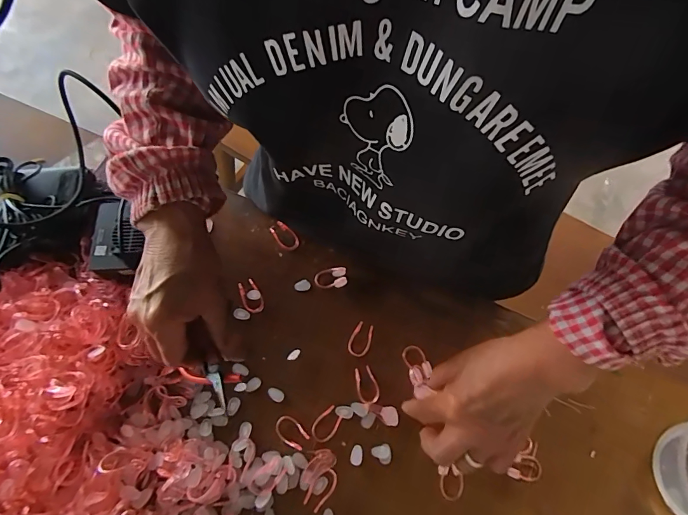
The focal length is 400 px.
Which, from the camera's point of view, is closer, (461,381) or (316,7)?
(316,7)

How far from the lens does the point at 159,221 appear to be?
30.3 cm

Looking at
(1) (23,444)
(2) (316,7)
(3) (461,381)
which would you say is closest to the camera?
(2) (316,7)

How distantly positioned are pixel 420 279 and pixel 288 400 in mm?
186

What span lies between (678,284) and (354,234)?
0.288 meters

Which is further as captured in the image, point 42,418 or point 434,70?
point 42,418

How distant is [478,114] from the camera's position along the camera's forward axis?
6.54 inches

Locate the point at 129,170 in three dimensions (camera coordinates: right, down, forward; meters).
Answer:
(-0.159, -0.064, 0.295)

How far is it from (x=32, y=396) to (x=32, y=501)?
0.277 ft

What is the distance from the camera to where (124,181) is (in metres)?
0.305

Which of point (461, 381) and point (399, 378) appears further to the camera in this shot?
point (399, 378)

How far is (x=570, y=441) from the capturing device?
385 millimetres

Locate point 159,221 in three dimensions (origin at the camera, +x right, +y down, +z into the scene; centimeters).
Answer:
(-14.1, -2.8, 30.3)

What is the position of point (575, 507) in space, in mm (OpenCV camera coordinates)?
(211, 229, 361)

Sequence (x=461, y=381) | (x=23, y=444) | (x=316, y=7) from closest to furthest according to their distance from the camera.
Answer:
(x=316, y=7), (x=461, y=381), (x=23, y=444)

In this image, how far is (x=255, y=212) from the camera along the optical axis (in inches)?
18.73

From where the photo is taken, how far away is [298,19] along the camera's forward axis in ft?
0.534

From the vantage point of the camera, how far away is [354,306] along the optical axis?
0.426 metres

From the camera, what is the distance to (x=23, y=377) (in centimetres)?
35.9

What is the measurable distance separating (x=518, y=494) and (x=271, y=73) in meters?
0.407

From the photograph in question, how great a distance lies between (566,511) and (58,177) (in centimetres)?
62.3

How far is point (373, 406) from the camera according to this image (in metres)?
0.392

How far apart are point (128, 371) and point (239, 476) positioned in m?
0.154
